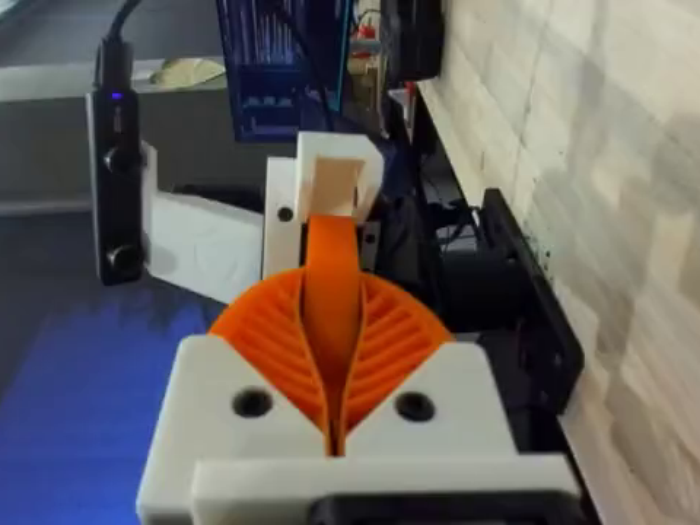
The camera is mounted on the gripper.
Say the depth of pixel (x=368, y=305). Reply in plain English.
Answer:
In camera coordinates, pixel (x=368, y=305) has a depth of 17.5 centimetres.
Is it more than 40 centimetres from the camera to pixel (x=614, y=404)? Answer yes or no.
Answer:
No.
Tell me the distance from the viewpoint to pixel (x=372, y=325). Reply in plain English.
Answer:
Measured from the camera, pixel (x=372, y=325) is 17.0 centimetres away.
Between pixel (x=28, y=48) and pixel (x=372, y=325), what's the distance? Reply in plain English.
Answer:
The distance from pixel (x=28, y=48) to pixel (x=372, y=325) is 475.7 centimetres.
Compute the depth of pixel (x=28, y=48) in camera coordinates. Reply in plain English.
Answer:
From the lens, pixel (x=28, y=48) is about 389.2 centimetres away.
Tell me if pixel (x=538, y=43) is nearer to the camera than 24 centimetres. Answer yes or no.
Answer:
No.
